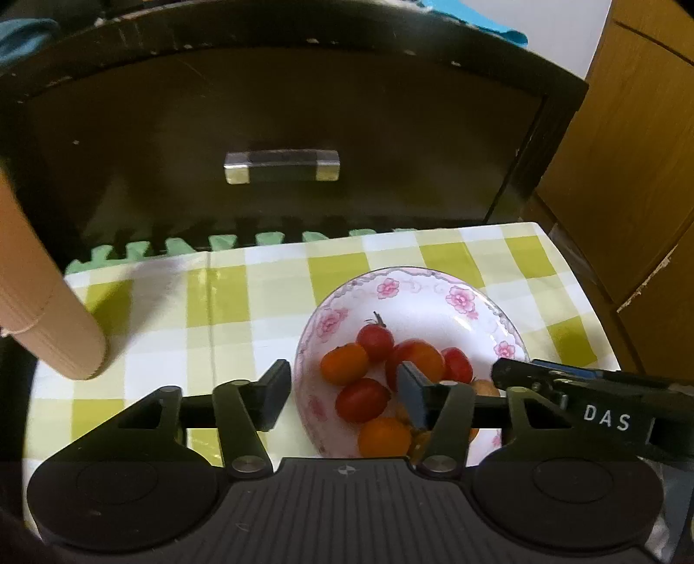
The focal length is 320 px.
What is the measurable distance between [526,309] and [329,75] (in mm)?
279

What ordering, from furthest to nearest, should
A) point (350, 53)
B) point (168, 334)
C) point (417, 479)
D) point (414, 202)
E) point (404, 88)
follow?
point (414, 202) → point (168, 334) → point (404, 88) → point (350, 53) → point (417, 479)

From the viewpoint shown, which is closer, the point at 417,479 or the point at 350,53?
the point at 417,479

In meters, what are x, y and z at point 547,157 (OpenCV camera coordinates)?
(0.212, -0.143, 0.272)

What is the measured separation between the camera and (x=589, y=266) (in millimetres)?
647

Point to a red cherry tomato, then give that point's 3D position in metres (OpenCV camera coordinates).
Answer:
(375, 342), at (0.021, 0.035, 0.228)

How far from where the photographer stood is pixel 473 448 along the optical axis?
0.207 metres

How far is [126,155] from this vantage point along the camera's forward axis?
0.668 feet

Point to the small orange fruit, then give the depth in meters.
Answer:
[344, 362], 0.211 meters

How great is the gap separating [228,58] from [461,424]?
23.9cm

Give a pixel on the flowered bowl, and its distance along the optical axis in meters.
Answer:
[433,278], 0.266 meters

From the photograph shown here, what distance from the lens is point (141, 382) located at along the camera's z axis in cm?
21.0

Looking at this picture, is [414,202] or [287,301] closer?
[287,301]

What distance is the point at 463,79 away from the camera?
0.203m

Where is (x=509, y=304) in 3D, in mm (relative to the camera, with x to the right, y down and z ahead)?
(165, 11, 296)

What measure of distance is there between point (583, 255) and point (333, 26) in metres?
0.801

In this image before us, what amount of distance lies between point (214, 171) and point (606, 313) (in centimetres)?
82.0

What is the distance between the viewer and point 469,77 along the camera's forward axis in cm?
20.1

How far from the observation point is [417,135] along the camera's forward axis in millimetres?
246

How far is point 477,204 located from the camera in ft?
1.053
